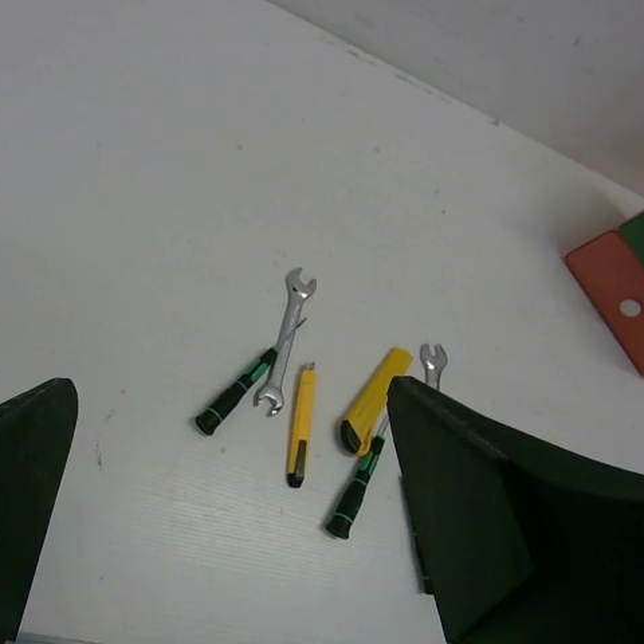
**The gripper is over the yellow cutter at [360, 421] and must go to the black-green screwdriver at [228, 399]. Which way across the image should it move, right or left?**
left

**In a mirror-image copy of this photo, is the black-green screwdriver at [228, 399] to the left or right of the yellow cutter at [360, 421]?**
right

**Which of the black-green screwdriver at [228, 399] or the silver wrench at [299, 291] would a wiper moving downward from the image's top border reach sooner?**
the silver wrench

